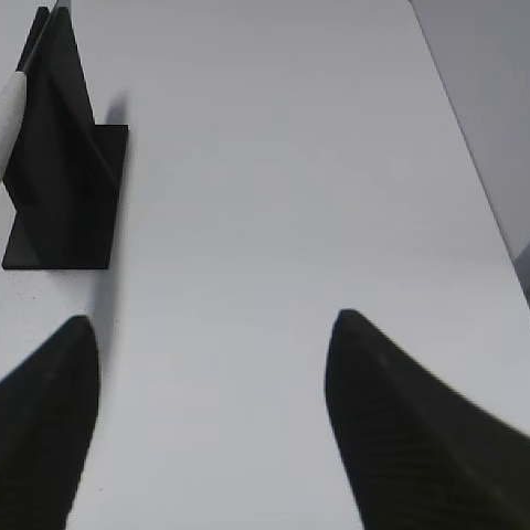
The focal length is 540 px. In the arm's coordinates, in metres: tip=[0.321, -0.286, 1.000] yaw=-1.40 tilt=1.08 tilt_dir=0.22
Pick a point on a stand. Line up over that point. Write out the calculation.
Stand: at (64, 166)
Going straight down, the gripper lands: below the picture
Gap right in the picture ≈ -0.117 m
Gap up in the picture ≈ 0.227 m
Picture right, in the arm's axes = (cos(yaw), sin(yaw)) = (cos(-1.40), sin(-1.40)) = (0.170, -0.985)
Picture up, in the arm's axes = (-sin(yaw), cos(yaw)) = (0.985, 0.170)
Move = gap right * picture right + gap up * picture up = -0.117 * (0.170, -0.985) + 0.227 * (0.985, 0.170) = (0.204, 0.154) m
New position = tip + move = (0.321, -0.286) + (0.204, 0.154) = (0.525, -0.132) m
Length of the move = sqrt(0.204^2 + 0.154^2) = 0.256 m
Lined up before the move (within 0.02 m)? 0.256 >= 0.02, so no
